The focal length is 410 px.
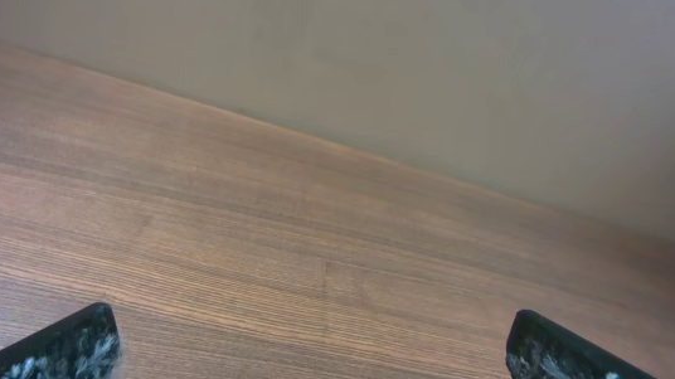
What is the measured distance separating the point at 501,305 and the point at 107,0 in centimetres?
60.2

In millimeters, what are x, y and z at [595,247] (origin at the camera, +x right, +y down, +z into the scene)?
(390, 88, 634)

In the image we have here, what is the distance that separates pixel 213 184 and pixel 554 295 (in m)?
0.403

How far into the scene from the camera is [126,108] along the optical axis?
484 millimetres

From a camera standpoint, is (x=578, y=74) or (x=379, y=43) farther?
(x=578, y=74)

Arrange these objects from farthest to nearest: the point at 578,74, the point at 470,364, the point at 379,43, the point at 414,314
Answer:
1. the point at 578,74
2. the point at 379,43
3. the point at 414,314
4. the point at 470,364

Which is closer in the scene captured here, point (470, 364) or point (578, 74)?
point (470, 364)

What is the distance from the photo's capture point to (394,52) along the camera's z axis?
57.9 cm

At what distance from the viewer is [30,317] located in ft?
0.785

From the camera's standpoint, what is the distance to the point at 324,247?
0.401 metres

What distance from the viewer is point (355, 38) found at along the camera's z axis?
0.565 m

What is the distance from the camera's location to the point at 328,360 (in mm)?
295

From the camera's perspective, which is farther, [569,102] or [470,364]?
[569,102]

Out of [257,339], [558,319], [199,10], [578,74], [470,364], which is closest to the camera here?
[257,339]

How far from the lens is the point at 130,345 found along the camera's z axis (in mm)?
250

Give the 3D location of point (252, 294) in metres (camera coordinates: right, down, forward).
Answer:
(-0.067, 0.082, 0.320)

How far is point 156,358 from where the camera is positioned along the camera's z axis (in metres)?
0.249

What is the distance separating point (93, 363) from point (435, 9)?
0.576 metres

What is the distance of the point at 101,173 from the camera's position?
37.2 cm

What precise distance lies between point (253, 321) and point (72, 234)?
6.09 inches

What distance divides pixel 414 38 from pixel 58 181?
1.528ft

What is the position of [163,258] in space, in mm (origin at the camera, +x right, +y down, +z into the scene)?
(-138, 55, 316)

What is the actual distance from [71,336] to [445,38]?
58.8cm
